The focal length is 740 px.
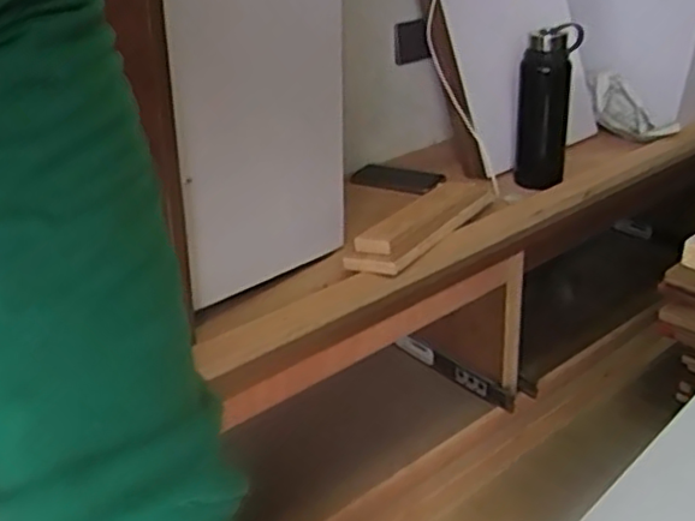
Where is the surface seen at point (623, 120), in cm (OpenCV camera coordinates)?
(57.9, -29.4, 155.5)

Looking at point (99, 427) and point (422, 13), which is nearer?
point (99, 427)

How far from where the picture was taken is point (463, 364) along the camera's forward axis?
132.4cm

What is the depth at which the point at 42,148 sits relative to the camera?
0.26 metres

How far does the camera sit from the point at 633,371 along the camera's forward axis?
1.36 m

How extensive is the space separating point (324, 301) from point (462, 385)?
1.321 feet

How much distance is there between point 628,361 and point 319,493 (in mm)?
622

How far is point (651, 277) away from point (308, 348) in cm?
79.1

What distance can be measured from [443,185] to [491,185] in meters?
0.08

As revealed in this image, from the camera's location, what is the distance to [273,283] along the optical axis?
42.68 inches

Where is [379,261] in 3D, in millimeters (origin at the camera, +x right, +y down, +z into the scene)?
(44, 1, 1013)

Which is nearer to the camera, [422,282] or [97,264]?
[97,264]

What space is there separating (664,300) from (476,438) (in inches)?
15.54

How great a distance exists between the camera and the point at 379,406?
130.9cm

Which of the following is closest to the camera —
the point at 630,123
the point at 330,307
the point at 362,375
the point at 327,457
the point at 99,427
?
the point at 99,427

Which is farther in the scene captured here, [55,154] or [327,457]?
[327,457]

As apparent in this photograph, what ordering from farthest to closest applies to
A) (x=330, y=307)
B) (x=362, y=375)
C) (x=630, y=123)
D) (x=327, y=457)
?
(x=630, y=123) → (x=362, y=375) → (x=327, y=457) → (x=330, y=307)

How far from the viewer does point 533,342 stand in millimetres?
1570

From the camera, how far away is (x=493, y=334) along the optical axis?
1.24 meters

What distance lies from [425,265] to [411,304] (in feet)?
0.31

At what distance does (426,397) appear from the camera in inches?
51.30

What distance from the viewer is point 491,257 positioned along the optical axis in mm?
1080

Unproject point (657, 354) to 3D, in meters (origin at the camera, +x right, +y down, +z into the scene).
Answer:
(0.559, 0.170, 1.337)
